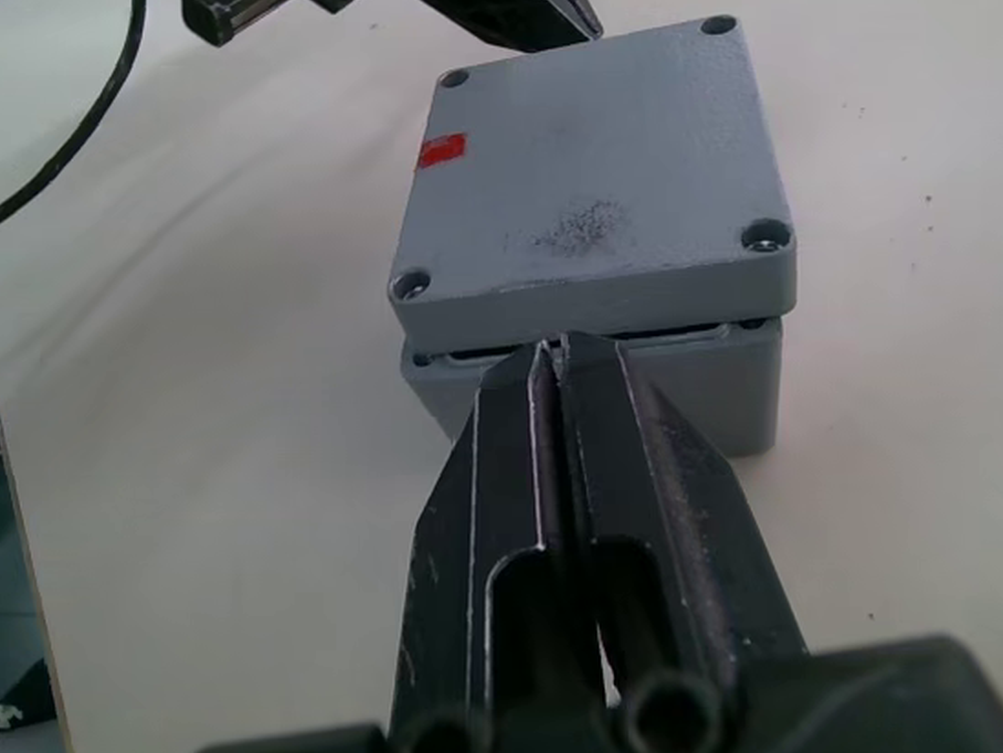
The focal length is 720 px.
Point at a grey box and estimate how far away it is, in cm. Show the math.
Pixel: (598, 192)
Edges: (405, 212), (775, 163)
Size in pixels = sqrt((775 - 405)^2 + (212 - 163)^2) = 373 px
Physical size: about 6.6 cm
Distance from the camera = focal length * physical size / size in pixels = 720 * 6.6 / 373 = 12.7 cm
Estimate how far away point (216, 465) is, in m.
0.171
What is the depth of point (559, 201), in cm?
12.7
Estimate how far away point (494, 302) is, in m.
0.119
